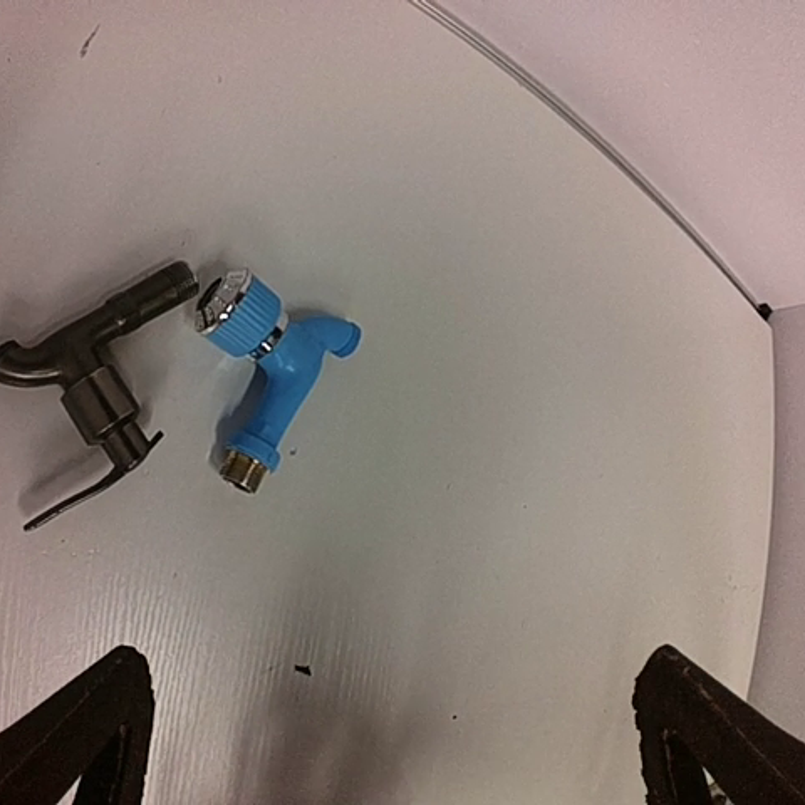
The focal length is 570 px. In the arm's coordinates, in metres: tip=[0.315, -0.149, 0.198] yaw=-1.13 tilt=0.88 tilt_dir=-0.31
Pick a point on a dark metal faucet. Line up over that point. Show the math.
Dark metal faucet: pixel (69, 361)
Where the gripper would land: (141, 553)
Gap right in the image ≈ -0.040 m
Gap up in the image ≈ 0.084 m
Image right, in the arm's axes = (cos(yaw), sin(yaw)) = (cos(-1.13), sin(-1.13)) = (0.427, -0.904)
Image up, in the arm's axes = (-sin(yaw), cos(yaw)) = (0.904, 0.427)
Move = gap right * image right + gap up * image up = -0.040 * (0.427, -0.904) + 0.084 * (0.904, 0.427) = (0.059, 0.072) m
New position = tip + move = (0.315, -0.149) + (0.059, 0.072) = (0.374, -0.077) m
Distance to move = sqrt(0.059^2 + 0.072^2) = 0.093 m
Lined up to begin with (within 0.02 m)? 0.093 >= 0.02, so no
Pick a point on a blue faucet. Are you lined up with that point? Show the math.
Blue faucet: pixel (240, 317)
Where the gripper would land: (141, 553)
Gap right in the image ≈ 0.033 m
Gap up in the image ≈ 0.109 m
Image right, in the arm's axes = (cos(yaw), sin(yaw)) = (cos(-1.13), sin(-1.13)) = (0.427, -0.904)
Image up, in the arm's axes = (-sin(yaw), cos(yaw)) = (0.904, 0.427)
Move = gap right * image right + gap up * image up = 0.033 * (0.427, -0.904) + 0.109 * (0.904, 0.427) = (0.113, 0.017) m
New position = tip + move = (0.315, -0.149) + (0.113, 0.017) = (0.428, -0.132) m
Distance to move = sqrt(0.113^2 + 0.017^2) = 0.114 m
Lined up (within 0.02 m)? 0.114 >= 0.02, so no
